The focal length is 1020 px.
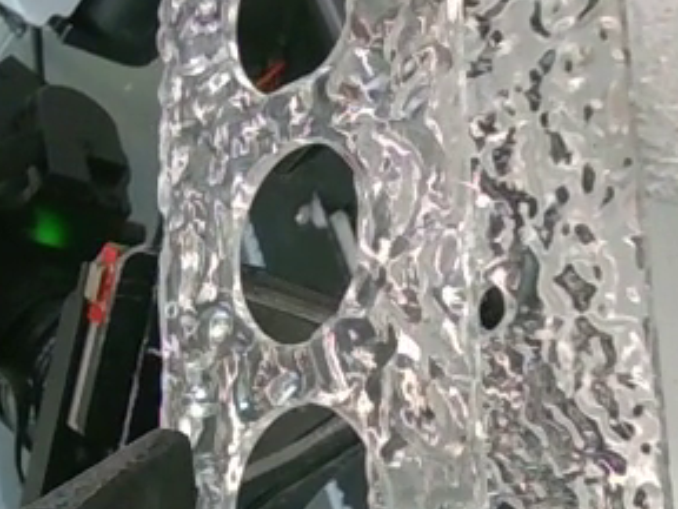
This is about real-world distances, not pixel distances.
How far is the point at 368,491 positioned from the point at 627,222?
0.074m

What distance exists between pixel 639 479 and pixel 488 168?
71 mm

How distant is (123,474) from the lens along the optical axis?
0.395 feet

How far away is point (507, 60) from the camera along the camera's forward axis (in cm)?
21.1

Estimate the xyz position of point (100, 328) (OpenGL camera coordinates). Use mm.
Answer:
(-59, -19, -264)

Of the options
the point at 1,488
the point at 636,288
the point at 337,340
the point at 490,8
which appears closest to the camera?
the point at 337,340

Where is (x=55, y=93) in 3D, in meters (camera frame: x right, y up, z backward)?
(-0.103, 0.059, -0.396)

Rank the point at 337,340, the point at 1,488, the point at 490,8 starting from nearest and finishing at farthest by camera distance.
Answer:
the point at 337,340
the point at 490,8
the point at 1,488

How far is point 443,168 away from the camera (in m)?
0.153

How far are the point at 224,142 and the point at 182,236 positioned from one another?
0.020 m

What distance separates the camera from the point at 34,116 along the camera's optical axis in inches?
15.03

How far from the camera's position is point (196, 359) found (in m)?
0.186

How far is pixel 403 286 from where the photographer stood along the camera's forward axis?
0.154 meters

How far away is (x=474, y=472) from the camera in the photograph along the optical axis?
0.456 feet

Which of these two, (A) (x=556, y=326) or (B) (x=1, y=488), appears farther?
(B) (x=1, y=488)

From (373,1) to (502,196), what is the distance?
0.182 feet

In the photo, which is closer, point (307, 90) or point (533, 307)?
point (307, 90)

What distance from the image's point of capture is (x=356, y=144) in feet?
0.547

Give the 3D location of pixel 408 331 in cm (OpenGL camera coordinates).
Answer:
(1.1, -1.2, -15.2)

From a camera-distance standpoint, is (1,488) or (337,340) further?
(1,488)

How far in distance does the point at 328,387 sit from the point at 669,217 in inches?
12.89

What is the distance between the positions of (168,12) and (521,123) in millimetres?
73

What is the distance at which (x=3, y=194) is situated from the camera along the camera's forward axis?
1.171ft
